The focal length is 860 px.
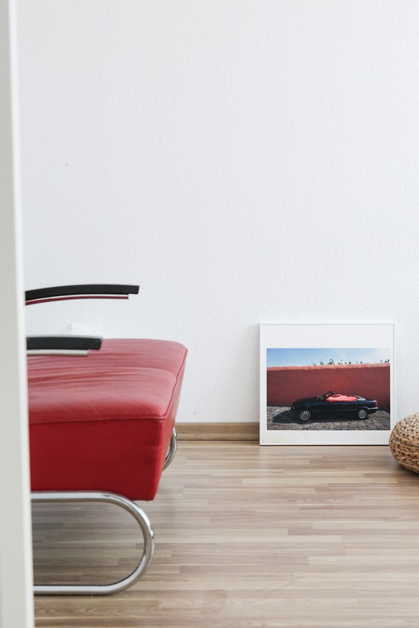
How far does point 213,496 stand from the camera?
2805 mm

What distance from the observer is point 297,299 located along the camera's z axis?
3.60 meters

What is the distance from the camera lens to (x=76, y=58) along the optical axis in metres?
3.56

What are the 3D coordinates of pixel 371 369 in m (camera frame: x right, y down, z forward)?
(0.68, 0.23, 3.56)

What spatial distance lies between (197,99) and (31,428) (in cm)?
199

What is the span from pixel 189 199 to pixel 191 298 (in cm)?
41

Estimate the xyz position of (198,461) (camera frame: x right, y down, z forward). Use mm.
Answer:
(-43, 566, 3259)

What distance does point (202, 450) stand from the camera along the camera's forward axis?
11.3 ft

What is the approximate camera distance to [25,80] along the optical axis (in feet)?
11.7

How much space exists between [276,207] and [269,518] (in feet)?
4.80

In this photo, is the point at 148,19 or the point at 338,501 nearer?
the point at 338,501

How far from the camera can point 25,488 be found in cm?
133

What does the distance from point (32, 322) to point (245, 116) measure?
4.02 ft

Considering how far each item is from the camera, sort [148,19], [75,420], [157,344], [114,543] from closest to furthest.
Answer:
1. [75,420]
2. [114,543]
3. [157,344]
4. [148,19]

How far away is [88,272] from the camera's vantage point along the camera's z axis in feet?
11.9

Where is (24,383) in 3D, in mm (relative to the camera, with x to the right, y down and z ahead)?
(-287, 108, 1341)

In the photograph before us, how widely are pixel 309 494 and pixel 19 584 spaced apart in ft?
5.35

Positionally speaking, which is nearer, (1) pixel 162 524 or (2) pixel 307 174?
(1) pixel 162 524

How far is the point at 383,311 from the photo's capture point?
360 centimetres

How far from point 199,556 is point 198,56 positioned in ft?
6.99

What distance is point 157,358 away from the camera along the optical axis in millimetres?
2672

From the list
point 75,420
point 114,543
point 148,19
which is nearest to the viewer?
point 75,420

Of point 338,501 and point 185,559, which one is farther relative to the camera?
point 338,501
